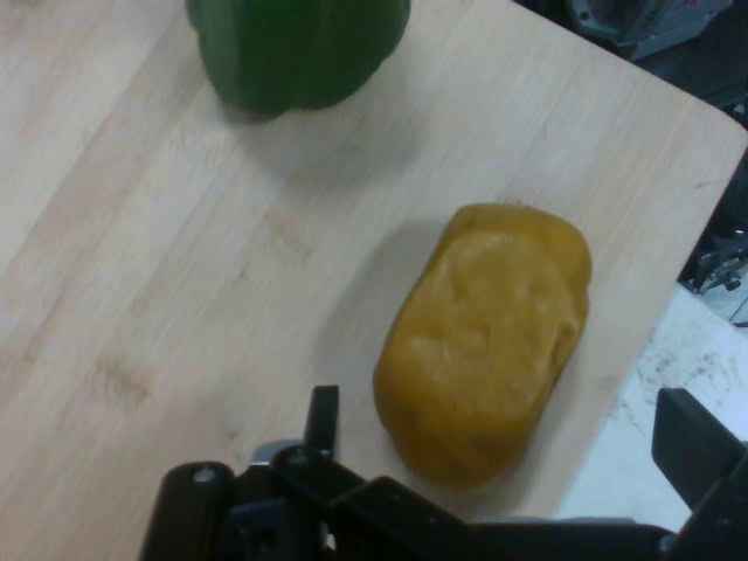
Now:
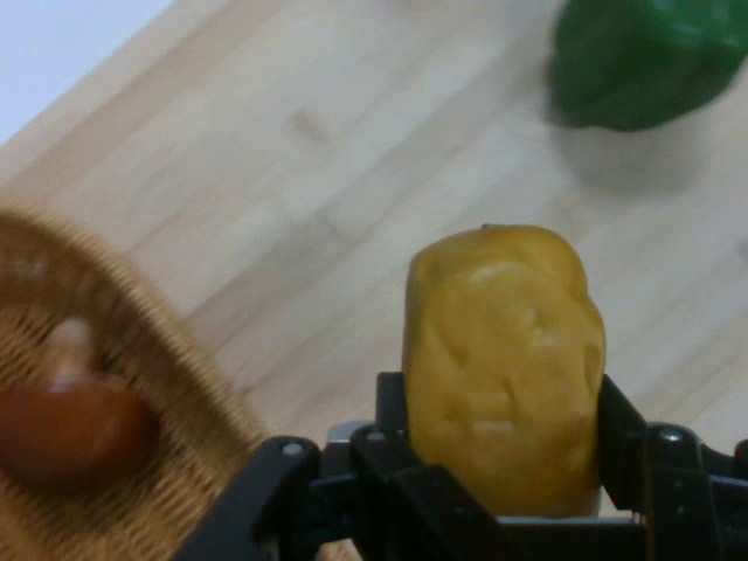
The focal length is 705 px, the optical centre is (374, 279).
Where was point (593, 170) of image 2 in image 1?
[301, 166]
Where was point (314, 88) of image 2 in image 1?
out of view
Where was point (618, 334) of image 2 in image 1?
hidden
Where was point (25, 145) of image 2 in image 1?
out of view
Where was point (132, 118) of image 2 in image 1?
out of view
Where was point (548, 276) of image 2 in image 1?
moved
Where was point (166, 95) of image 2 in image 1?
out of view
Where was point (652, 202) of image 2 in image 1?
[384, 184]
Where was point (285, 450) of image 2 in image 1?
on the gripper
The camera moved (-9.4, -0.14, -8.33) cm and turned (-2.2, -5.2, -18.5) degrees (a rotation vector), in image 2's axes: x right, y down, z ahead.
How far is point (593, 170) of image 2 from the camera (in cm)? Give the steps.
In image 1: (301, 166)
Lens distortion: small
Without the rotation = (301, 166) rotated by (2.2, 5.2, 18.5) degrees = (408, 132)
Parallax in x = 408 - 593 = -185 px
Pixels from centre = 408 - 374 = 34 px
Depth = (focal length * move right - pixels from centre * move ahead) / parallax = (705 * (-9.4) - 34 * (-8.33)) / (-185) = (-6627 - (-283.22)) / (-185) = -6343.78 / (-185) = 34.3 cm
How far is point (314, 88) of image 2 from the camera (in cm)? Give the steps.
In image 1: out of view, so can't triangulate
Depth: about 36.3 cm
